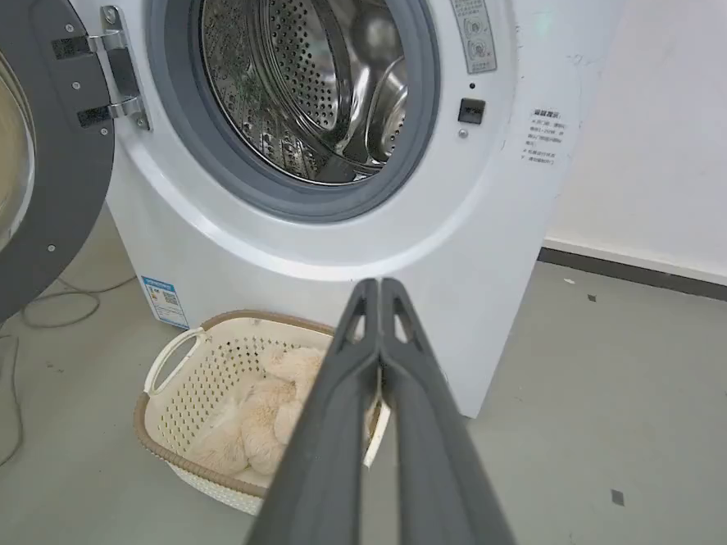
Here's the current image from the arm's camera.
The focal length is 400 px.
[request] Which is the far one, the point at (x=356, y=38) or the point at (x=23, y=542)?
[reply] the point at (x=356, y=38)
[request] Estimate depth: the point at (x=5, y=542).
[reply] 50.6 cm
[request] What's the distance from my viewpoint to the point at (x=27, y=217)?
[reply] 44.3 cm
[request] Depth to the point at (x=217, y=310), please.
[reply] 68.7 cm
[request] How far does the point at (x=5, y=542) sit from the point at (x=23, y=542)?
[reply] 2.5 cm
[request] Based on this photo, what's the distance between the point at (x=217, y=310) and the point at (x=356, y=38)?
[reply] 55.1 cm
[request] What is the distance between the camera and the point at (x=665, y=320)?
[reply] 85.5 cm
